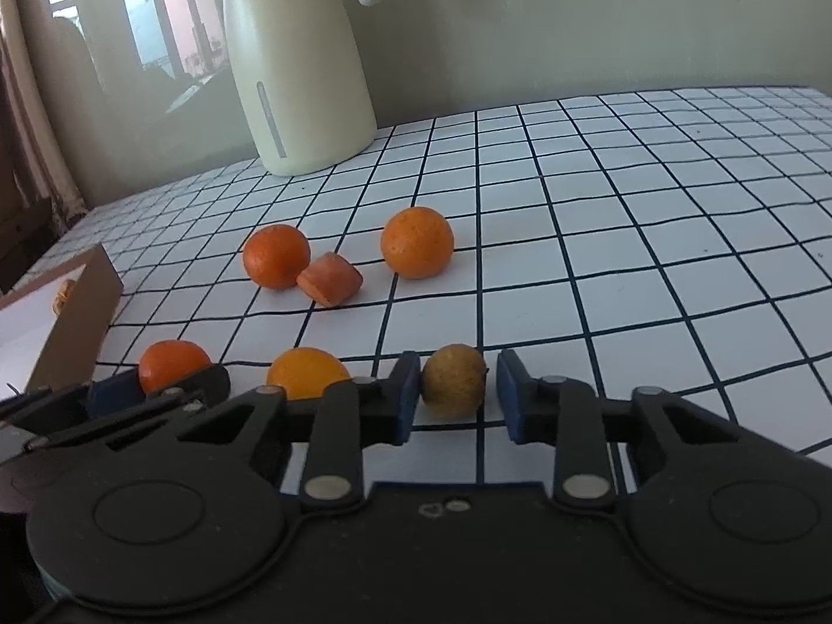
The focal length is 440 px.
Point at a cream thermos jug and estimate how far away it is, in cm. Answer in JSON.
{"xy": [291, 40], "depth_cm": 34.6}
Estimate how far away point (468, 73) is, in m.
0.483
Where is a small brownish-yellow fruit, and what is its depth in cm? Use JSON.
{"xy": [454, 372], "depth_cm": 13.5}
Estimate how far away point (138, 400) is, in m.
0.161
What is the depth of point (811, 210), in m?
0.216
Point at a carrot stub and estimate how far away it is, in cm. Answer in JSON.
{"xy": [330, 279], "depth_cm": 21.8}
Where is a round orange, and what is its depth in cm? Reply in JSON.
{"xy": [418, 234], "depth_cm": 22.4}
